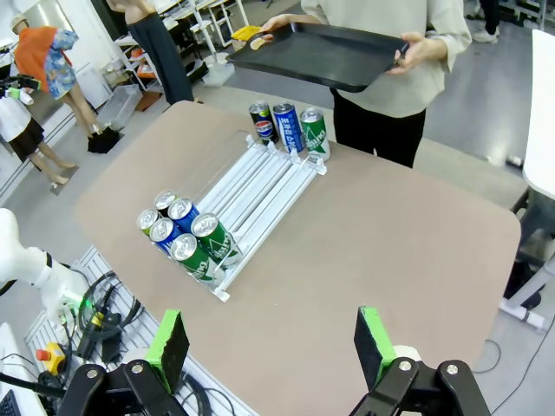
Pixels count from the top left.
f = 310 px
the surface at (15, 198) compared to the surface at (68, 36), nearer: the surface at (68, 36)
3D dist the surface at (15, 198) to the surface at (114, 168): 3.45 metres
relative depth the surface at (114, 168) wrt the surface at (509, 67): -1.11 metres
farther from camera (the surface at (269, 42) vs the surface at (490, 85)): the surface at (490, 85)
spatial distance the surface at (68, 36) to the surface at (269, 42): 2.40 metres
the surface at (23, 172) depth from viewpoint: 3.24 metres
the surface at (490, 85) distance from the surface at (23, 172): 5.34 metres
